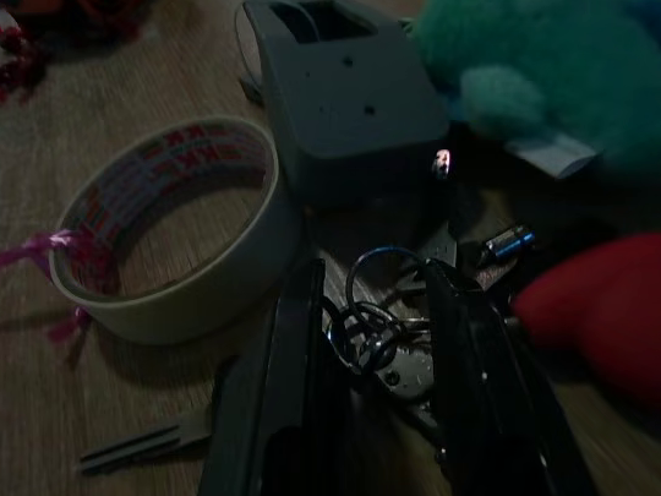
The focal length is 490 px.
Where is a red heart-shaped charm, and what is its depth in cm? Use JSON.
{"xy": [640, 317], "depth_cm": 9.8}
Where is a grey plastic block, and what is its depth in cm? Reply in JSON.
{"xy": [340, 90], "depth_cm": 14.5}
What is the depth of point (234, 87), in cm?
24.3
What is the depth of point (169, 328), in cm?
14.4
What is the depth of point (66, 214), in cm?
17.1
